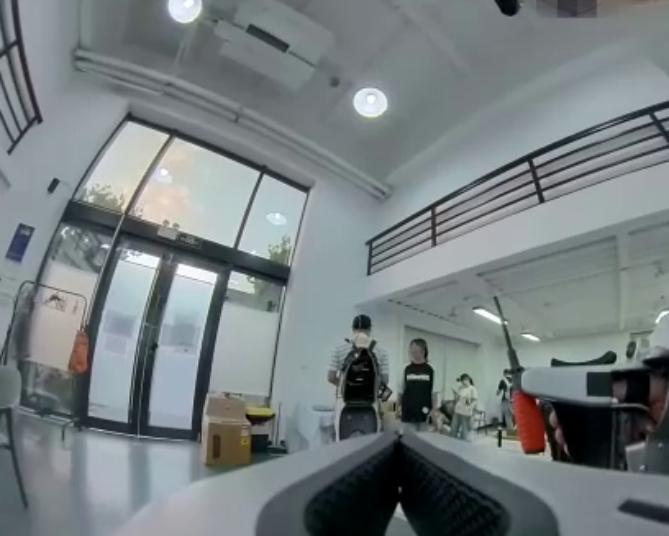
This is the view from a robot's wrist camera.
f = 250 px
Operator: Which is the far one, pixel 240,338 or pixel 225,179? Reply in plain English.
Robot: I'd go with pixel 225,179.
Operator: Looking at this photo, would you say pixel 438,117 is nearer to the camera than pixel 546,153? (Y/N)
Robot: N
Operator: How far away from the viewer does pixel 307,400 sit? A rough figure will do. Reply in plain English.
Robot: Maybe 3.6 metres.
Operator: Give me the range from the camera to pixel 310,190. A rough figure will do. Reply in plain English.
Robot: That's 4.9 metres.
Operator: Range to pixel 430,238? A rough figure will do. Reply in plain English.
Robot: Close to 3.4 metres.
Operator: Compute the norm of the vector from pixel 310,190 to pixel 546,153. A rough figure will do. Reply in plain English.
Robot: roughly 3.9 metres
